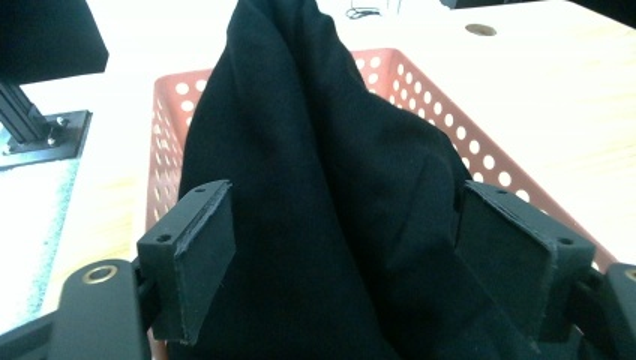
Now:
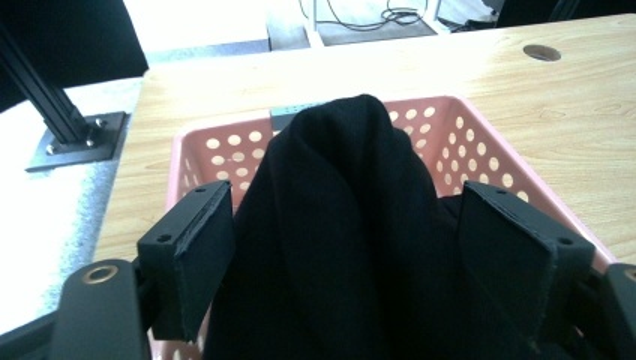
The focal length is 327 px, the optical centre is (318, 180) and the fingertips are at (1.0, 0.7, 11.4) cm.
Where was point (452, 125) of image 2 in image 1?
[395, 74]
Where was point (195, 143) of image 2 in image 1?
[166, 86]
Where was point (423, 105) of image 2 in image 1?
[369, 56]
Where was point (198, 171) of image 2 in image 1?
[169, 115]
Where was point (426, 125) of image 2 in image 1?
[373, 74]
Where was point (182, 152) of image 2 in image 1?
[154, 95]
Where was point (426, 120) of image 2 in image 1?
[373, 70]
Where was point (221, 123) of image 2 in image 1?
[189, 70]
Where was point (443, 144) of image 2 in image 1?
[390, 92]
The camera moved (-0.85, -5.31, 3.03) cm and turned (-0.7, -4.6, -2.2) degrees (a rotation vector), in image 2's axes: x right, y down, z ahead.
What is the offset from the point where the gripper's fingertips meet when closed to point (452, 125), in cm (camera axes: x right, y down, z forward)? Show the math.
Same point in image 1: (395, 74)
Lens distortion: small
With the camera's turn undone = (395, 74) rotated by (0.7, 4.6, 2.2) degrees = (428, 71)
Parallax in y = 71 - 125 = -54 px
Pixels from centre = 71 - 180 = -109 px
Depth = (focal length * move down - pixels from centre * move ahead) / parallax = (327 * (-5.31) - (-109) * 3.03) / (-54) = (-1736.37 - (-330.27)) / (-54) = -1406.1 / (-54) = 26.0 cm
Right of the camera = (x - centre x) * depth / focal length = (452 - 318) * 26.0 / 327 = 10.7 cm
Down from the camera = (y - centre y) * depth / focal length = (125 - 180) * 26.0 / 327 = -4.4 cm
Offset = (right, down, depth) - fingertips = (10.7, -4.4, 26.0) - (1.0, 0.7, 11.4) = (9.7, -5.1, 14.6) cm
Would closing now pinch that exact spot? no
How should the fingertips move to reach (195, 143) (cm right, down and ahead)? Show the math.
Same point in image 1: (166, 86)
Lens distortion: small
With the camera's turn undone = (166, 86) rotated by (0.7, 4.6, 2.2) degrees = (200, 80)
Parallax in y = 80 - 143 = -63 px
Pixels from centre = 80 - 180 = -100 px
Depth = (focal length * move down - pixels from centre * move ahead) / parallax = (327 * (-5.31) - (-100) * 3.03) / (-63) = (-1736.37 - (-303)) / (-63) = -1433.37 / (-63) = 22.8 cm
Right of the camera = (x - centre x) * depth / focal length = (195 - 318) * 22.8 / 327 = -8.6 cm
Down from the camera = (y - centre y) * depth / focal length = (143 - 180) * 22.8 / 327 = -2.6 cm
Offset = (right, down, depth) - fingertips = (-8.6, -2.6, 22.8) - (1.0, 0.7, 11.4) = (-9.6, -3.3, 11.4) cm
Would closing now pinch that exact spot? no
